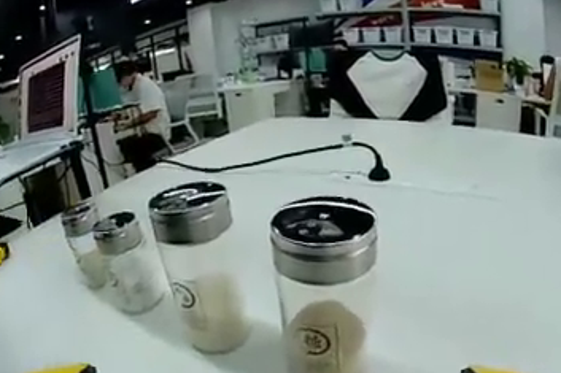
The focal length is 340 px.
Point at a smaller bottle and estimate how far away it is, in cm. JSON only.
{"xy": [134, 278], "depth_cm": 27.6}
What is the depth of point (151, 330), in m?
0.267
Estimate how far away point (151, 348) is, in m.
0.247
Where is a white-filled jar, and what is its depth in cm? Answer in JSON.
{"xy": [191, 215], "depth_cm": 19.4}
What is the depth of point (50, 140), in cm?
66.4
